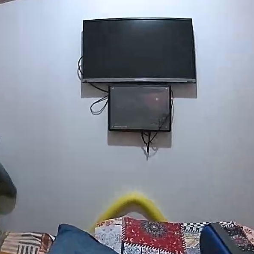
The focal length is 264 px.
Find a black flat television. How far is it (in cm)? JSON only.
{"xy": [137, 49], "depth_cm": 152.0}
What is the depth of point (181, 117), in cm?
157.6
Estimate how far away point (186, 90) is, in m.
1.55
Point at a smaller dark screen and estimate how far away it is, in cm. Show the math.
Pixel: (139, 107)
Edges: (108, 107), (170, 108)
Apparent span = √((170 - 108)² + (108 - 107)²) = 62 px
Actual span ≈ 37.3 cm
Distance = focal length × actual span / apparent span = 264 × 37.3 / 62 = 158.8 cm
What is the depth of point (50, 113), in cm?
173.2
